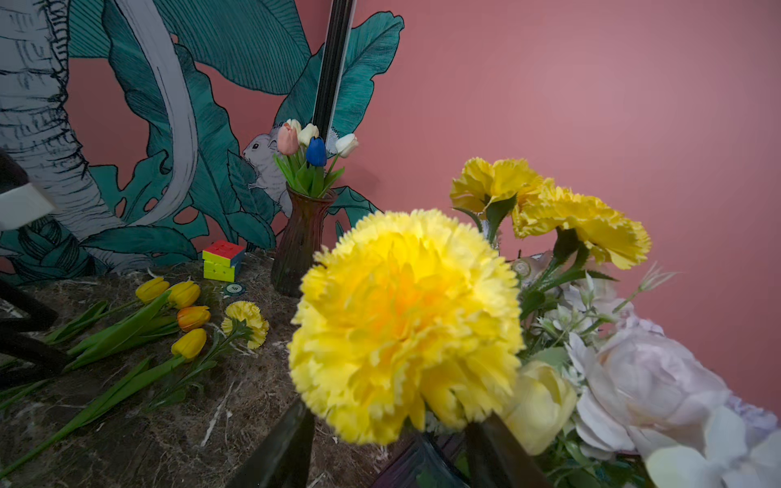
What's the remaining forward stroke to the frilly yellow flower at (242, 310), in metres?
0.290 m.

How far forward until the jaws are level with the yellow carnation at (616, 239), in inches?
3.2 in.

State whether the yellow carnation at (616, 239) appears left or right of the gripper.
Right.

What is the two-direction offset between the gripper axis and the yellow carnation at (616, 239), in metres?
Right 0.131 m, up 0.023 m.

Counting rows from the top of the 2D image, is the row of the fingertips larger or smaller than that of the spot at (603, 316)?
Larger.

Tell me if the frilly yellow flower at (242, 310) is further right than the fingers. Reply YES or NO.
NO.

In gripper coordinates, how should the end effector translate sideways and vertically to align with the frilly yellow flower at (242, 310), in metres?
Left 0.236 m, down 0.190 m.

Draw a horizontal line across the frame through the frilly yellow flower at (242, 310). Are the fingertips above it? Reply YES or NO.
NO.

